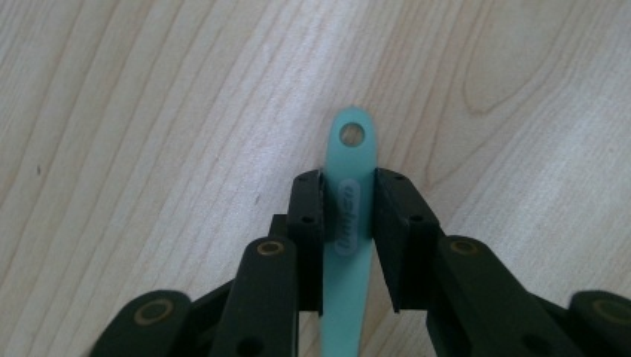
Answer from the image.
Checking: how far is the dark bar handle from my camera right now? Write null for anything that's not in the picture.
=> null
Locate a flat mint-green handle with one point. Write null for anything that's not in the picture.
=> <348, 156>
